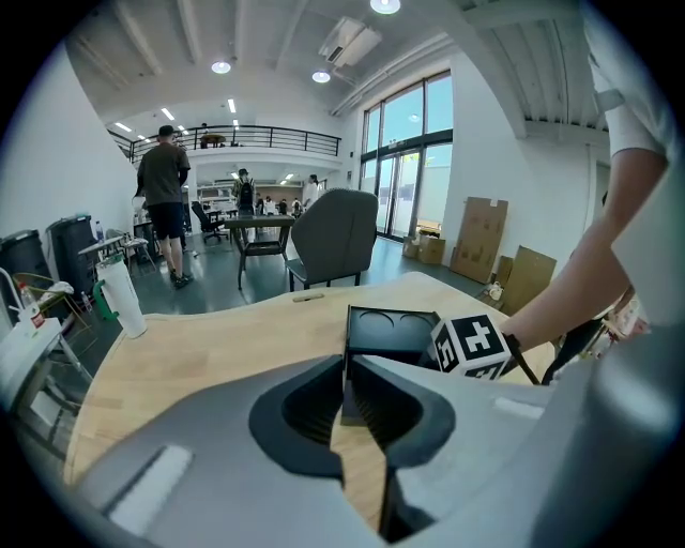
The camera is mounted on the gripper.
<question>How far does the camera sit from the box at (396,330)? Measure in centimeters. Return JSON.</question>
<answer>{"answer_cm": 34.2}</answer>
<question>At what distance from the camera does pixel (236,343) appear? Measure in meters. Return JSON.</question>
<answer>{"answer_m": 0.344}</answer>
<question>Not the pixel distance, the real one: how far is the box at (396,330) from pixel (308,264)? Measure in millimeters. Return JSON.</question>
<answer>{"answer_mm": 447}</answer>
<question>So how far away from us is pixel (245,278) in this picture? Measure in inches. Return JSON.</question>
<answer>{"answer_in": 63.4}</answer>
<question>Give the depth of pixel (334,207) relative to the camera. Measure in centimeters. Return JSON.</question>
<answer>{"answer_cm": 57.8}</answer>
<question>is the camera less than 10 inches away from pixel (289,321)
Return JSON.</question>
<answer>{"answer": false}</answer>
